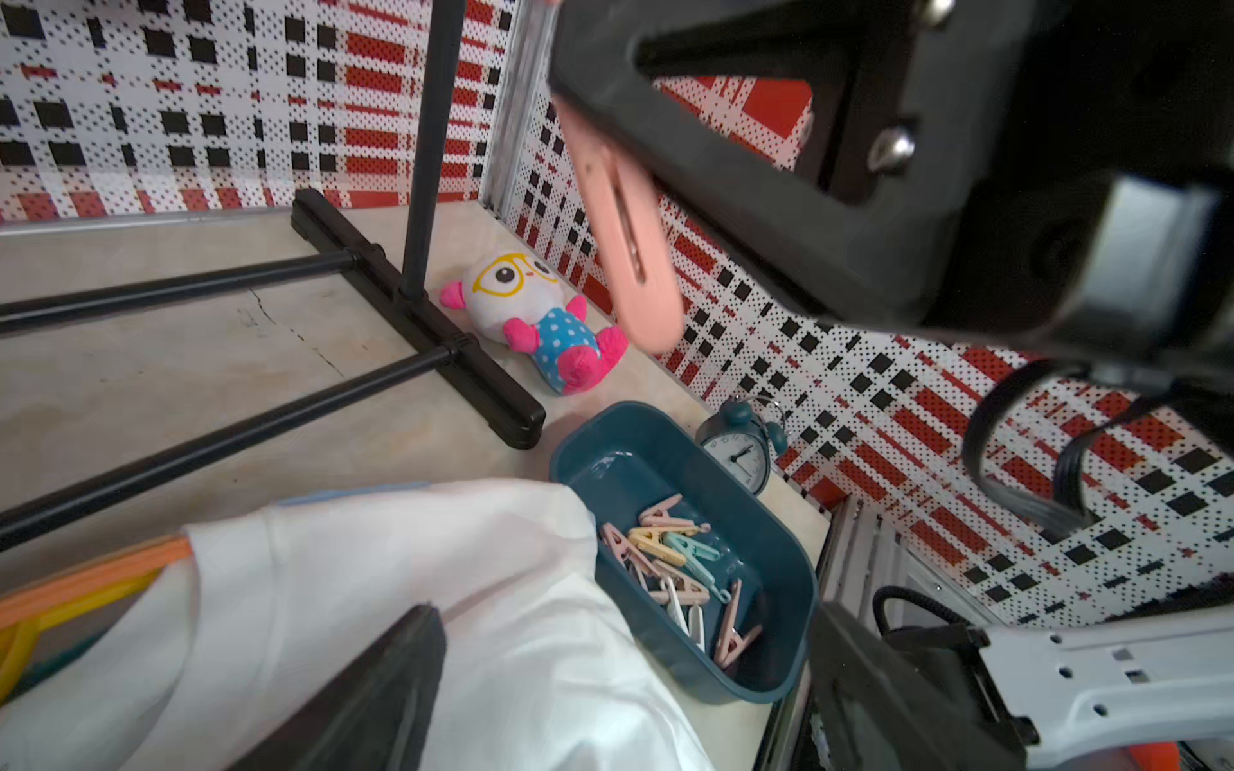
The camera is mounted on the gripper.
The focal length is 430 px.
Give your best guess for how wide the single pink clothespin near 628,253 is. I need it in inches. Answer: 0.6 inches
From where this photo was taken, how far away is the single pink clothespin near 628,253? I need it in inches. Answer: 3.5 inches
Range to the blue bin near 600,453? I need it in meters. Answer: 0.448 meters
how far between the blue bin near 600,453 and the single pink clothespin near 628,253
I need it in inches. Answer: 14.6 inches
